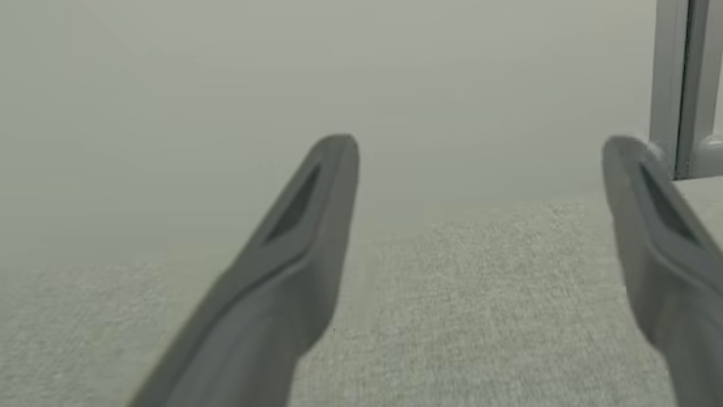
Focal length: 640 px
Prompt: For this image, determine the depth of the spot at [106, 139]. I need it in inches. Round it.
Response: around 22 inches

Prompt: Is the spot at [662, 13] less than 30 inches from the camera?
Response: yes

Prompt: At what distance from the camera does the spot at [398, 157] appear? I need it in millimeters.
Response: around 550 millimeters

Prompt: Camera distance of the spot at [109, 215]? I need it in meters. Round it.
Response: around 0.59 meters

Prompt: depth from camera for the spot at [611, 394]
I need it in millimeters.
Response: around 169 millimeters

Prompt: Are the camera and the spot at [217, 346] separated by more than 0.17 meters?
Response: no

